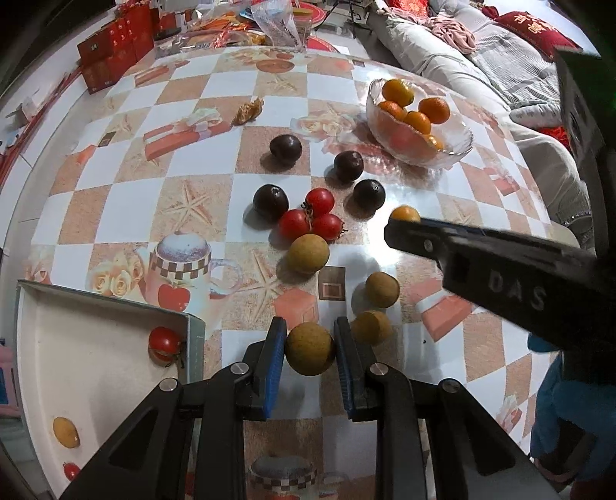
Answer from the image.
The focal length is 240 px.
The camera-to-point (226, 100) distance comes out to 217 millimetres.
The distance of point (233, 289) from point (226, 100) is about 220 millimetres.
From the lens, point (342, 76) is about 258 millimetres away.
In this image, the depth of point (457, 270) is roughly 71 millimetres.
